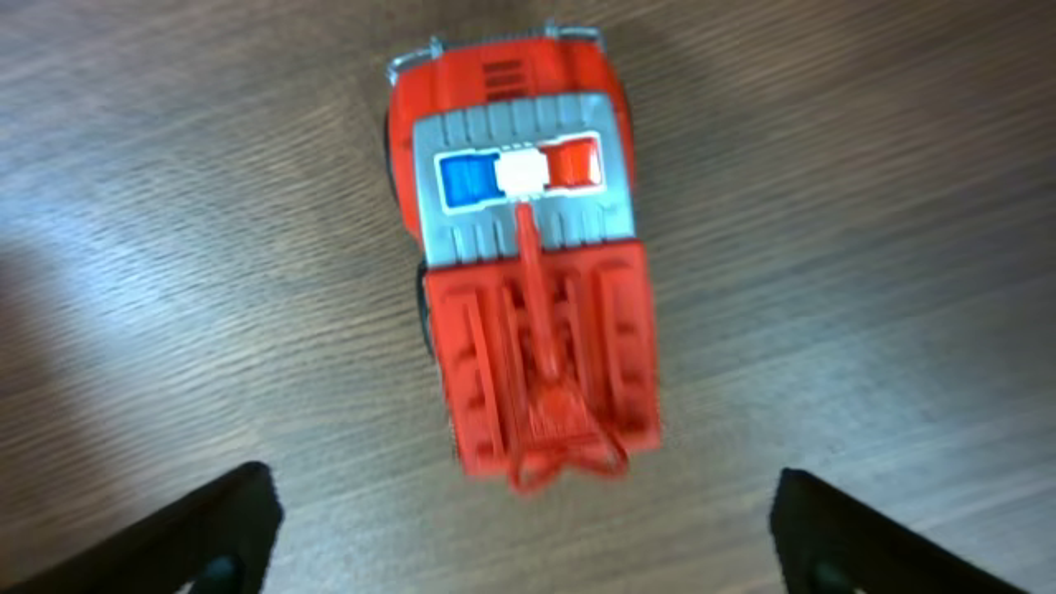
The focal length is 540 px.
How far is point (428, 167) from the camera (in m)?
0.10
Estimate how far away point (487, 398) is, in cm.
10.7
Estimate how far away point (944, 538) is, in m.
0.21
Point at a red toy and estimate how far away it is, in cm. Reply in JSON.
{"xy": [507, 124], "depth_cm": 9.9}
